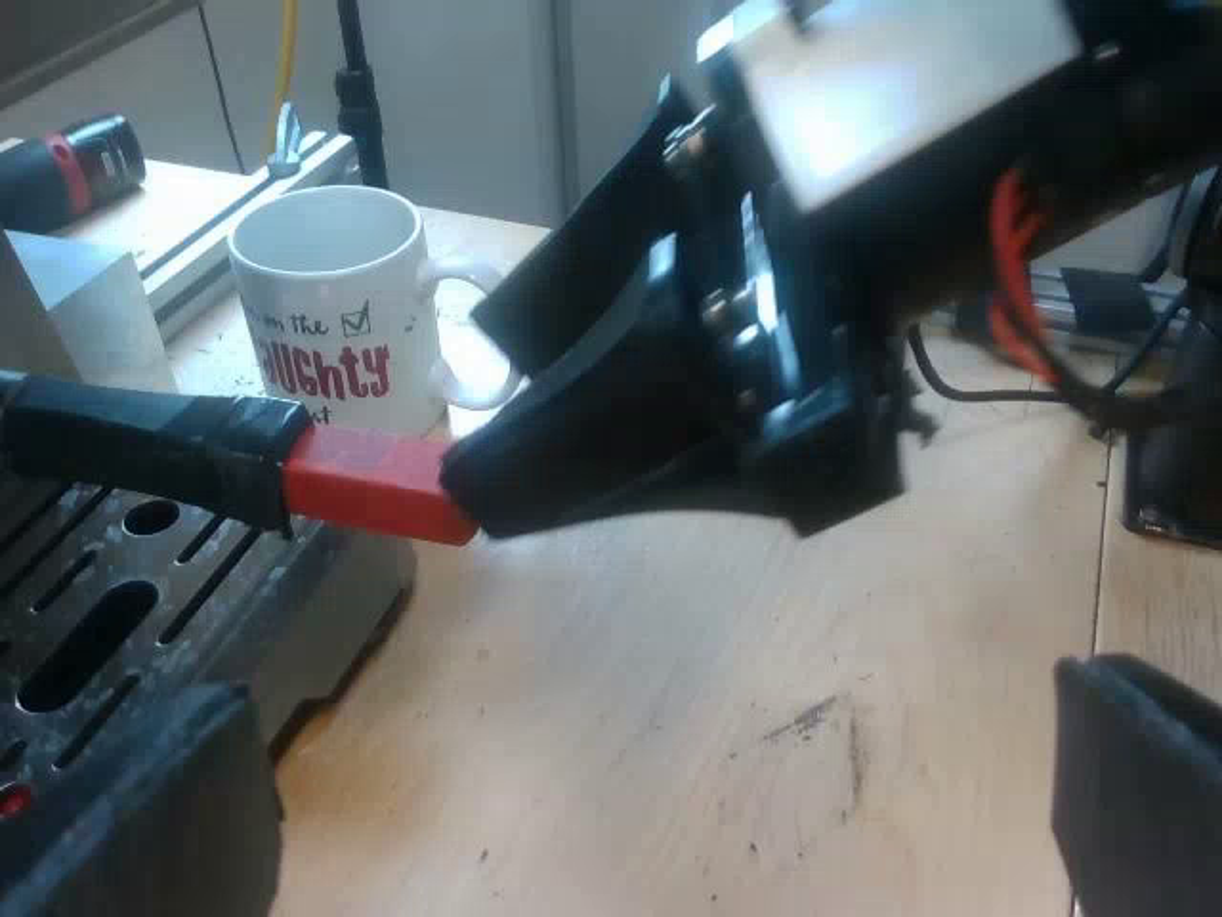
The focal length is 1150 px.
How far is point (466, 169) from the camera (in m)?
1.32
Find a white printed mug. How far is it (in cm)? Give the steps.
Position in the image: (344, 306)
Edge pixels: (239, 294), (436, 315)
Size in the image = sqrt((436 - 239)^2 + (315 - 294)^2) = 198 px
Real size ≈ 8.1 cm
Depth = focal length * real size / size in the image = 1150 * 8.1 / 198 = 47.0 cm
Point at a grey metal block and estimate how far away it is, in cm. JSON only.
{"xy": [77, 306], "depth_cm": 47.7}
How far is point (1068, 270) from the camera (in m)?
0.61
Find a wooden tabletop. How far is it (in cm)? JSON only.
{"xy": [764, 650], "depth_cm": 43.2}
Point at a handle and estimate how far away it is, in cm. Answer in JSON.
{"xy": [153, 440], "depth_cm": 28.3}
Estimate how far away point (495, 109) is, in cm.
126.7
